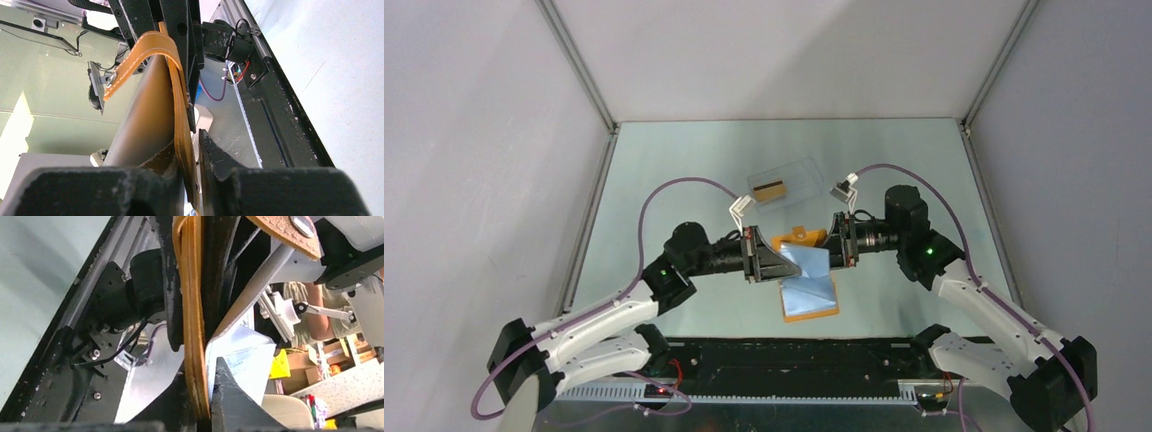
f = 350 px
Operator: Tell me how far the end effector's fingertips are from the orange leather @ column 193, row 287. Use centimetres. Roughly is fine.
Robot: 6
